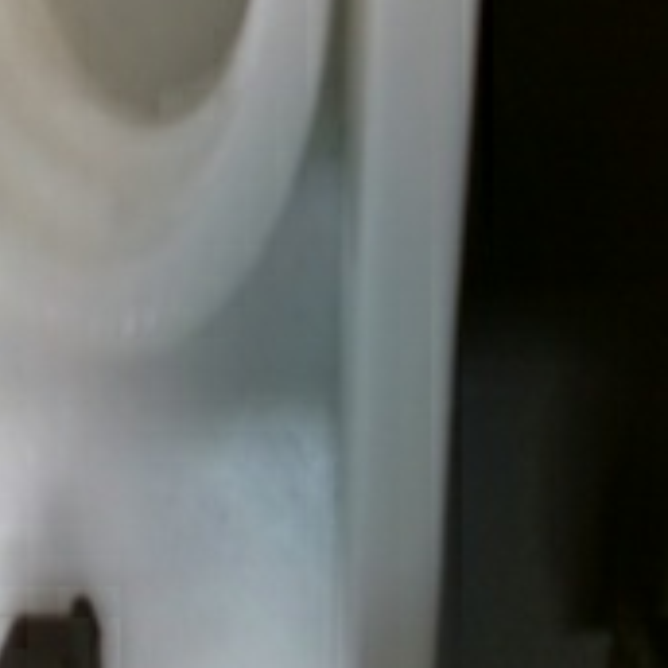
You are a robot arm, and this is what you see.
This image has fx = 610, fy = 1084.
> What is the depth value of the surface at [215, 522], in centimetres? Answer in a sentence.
In this image, the depth of the surface at [215, 522] is roughly 10cm.
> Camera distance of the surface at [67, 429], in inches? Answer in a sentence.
From the viewpoint of this photo, the surface at [67, 429] is 4in away.
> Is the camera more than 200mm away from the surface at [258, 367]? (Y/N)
N
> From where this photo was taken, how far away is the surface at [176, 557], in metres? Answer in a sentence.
From where the picture was taken, the surface at [176, 557] is about 0.10m away.
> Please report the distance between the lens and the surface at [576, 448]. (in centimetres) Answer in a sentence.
Looking through the camera, the surface at [576, 448] is about 9cm away.
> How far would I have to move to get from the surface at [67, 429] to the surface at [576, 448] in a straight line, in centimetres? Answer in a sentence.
The Euclidean distance from the surface at [67, 429] to the surface at [576, 448] measures 8cm.
